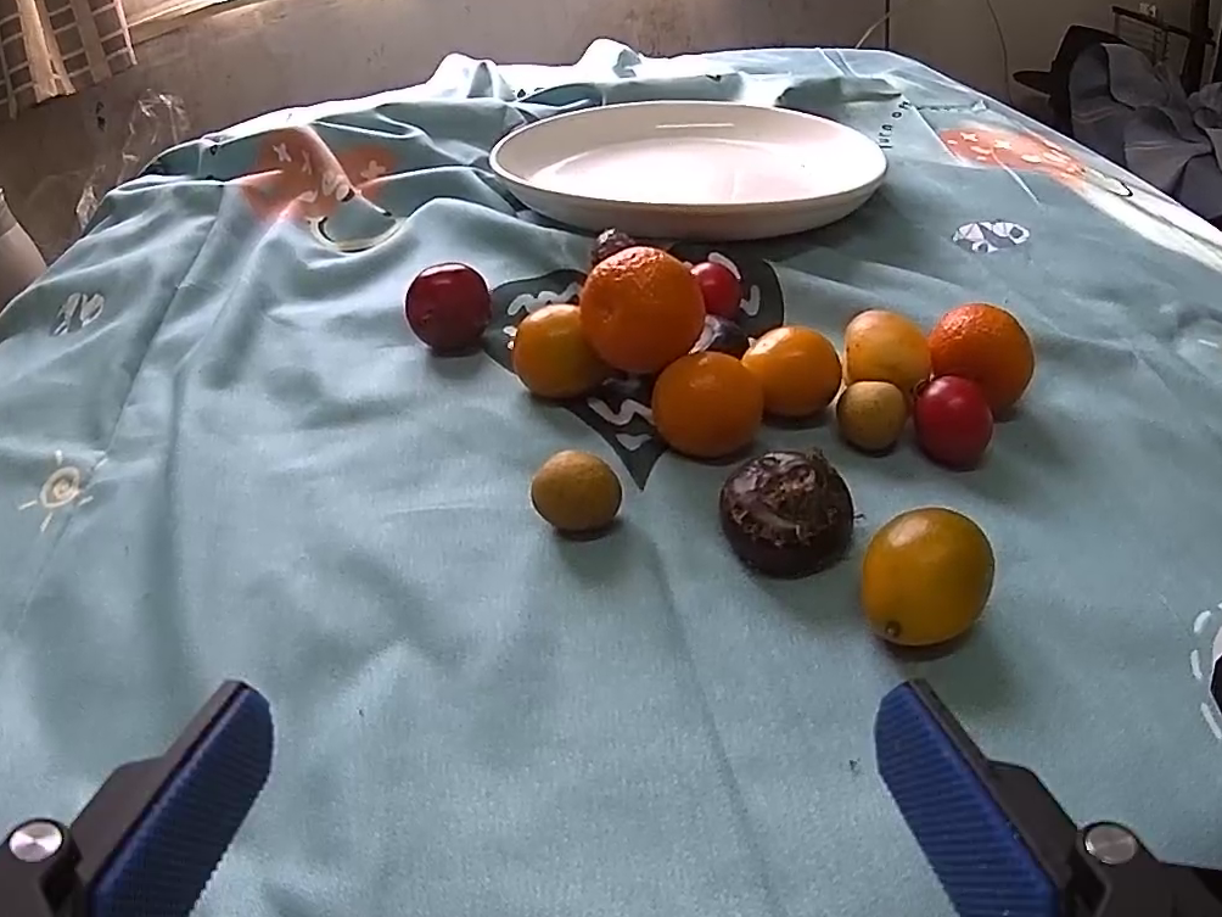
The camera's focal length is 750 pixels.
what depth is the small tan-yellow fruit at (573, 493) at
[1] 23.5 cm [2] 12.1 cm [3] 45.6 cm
1
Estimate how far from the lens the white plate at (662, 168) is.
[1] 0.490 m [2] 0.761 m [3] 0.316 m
1
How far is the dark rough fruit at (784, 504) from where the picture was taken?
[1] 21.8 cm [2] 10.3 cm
1
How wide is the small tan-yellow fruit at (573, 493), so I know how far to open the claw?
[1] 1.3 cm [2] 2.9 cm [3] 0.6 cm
2
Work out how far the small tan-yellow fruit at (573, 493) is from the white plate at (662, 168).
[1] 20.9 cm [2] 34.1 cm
2
